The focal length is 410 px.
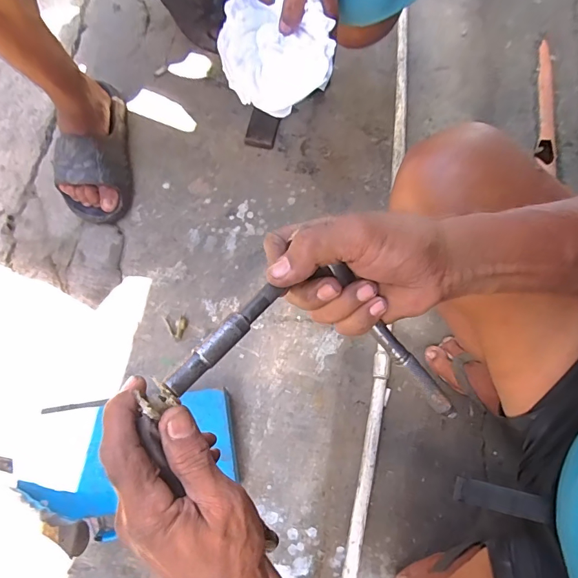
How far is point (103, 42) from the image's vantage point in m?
0.883

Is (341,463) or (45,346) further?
(45,346)

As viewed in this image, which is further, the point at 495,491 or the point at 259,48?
the point at 259,48

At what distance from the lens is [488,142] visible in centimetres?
35.7

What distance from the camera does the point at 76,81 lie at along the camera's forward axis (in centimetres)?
69.5

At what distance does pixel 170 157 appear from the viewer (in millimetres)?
809

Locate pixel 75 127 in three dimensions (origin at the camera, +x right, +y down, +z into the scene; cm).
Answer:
(-33.6, -24.5, 71.4)

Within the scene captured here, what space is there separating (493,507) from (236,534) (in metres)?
0.279

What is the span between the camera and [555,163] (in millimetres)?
784

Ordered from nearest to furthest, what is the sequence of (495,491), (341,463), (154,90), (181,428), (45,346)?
1. (181,428)
2. (495,491)
3. (341,463)
4. (45,346)
5. (154,90)

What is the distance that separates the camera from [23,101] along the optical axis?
0.834 meters

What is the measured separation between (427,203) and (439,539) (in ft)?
1.602

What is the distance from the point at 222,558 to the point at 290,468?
0.408 meters

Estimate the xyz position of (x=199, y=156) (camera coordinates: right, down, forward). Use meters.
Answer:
(-0.161, -0.230, 0.807)

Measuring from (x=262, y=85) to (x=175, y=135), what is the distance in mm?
335

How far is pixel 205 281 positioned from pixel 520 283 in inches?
19.97

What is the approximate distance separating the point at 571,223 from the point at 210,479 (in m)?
0.294

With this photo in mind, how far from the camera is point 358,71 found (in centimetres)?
87.4

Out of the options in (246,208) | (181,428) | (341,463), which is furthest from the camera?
(246,208)

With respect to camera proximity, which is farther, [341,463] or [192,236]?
[192,236]

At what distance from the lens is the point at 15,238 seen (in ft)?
2.408

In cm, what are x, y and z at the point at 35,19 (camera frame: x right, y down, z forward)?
(-32.5, -33.6, 60.6)

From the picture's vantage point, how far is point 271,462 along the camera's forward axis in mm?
600
